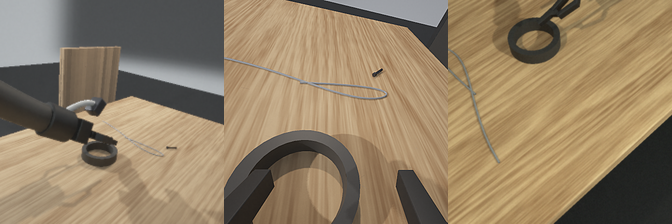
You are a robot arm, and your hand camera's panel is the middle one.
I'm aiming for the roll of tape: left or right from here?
Left.
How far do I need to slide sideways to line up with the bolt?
5.7 centimeters right.
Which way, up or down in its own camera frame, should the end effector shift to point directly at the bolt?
Up.
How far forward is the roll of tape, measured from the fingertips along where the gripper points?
6.0 centimeters.
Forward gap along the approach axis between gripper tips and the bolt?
22.8 centimeters.
